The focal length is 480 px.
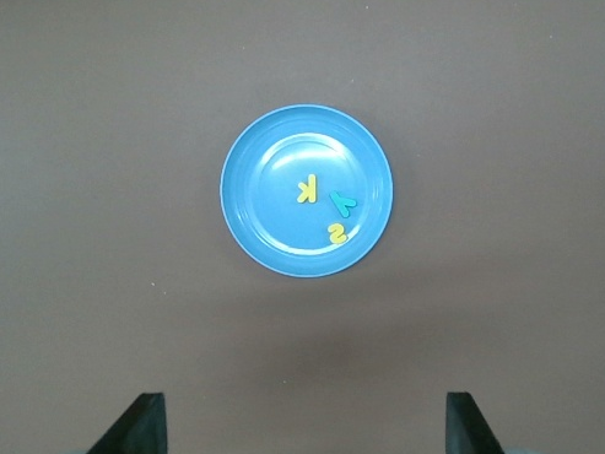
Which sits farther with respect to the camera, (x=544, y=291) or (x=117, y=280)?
(x=117, y=280)

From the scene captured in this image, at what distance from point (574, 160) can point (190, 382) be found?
54.0cm

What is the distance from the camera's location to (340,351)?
58.5 centimetres

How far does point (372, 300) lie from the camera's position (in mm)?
575

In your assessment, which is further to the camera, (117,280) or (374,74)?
(117,280)

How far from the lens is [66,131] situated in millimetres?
584

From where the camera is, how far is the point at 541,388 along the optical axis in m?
0.569

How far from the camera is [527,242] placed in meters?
0.552

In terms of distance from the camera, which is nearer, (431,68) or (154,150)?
(431,68)

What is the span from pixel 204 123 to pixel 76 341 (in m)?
0.315

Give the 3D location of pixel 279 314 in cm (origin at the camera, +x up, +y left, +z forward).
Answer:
(-10.7, 2.7, 58.6)

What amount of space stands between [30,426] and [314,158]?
1.624 feet

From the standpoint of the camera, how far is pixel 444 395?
0.580m

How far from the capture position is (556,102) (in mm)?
533

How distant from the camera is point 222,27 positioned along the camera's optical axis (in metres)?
0.556

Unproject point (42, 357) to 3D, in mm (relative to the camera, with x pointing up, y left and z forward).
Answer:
(-163, 324, 617)

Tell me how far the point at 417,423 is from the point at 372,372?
0.290ft

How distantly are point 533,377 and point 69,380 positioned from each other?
58.0 centimetres

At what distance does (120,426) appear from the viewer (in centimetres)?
13.1

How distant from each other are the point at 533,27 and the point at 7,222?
667 millimetres

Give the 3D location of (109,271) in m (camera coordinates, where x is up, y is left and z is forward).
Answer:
(-0.055, 0.234, 0.598)
